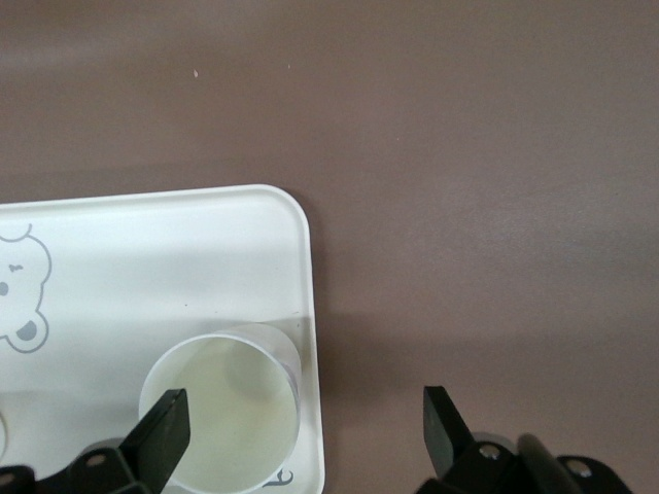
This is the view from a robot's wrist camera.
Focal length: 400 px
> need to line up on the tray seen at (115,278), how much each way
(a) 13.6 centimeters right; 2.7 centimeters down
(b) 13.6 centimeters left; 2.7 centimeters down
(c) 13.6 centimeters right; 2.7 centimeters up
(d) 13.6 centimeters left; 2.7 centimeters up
d
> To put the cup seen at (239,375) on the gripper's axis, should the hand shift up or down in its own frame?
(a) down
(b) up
a
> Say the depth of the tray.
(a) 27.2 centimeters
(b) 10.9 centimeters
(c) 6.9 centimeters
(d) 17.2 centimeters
a
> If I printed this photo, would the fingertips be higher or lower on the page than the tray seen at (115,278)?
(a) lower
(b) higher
a
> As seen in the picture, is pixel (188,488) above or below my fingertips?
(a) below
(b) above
a
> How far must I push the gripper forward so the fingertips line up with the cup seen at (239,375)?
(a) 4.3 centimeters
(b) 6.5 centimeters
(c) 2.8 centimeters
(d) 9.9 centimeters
d
